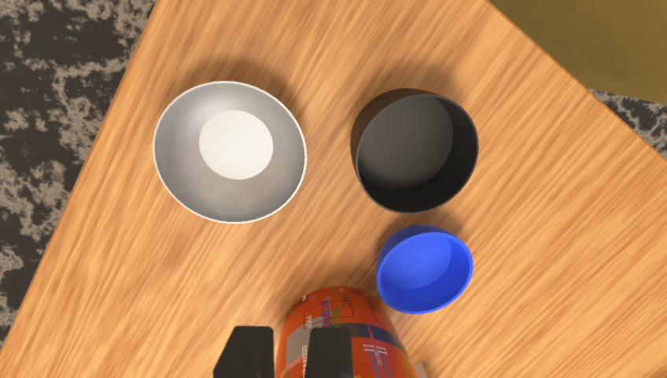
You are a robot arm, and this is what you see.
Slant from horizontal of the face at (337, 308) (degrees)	84
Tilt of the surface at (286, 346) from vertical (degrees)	5
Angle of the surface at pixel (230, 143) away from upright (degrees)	90
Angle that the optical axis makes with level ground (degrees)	65
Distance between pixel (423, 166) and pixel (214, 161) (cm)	14
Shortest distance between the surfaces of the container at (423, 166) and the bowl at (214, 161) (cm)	3
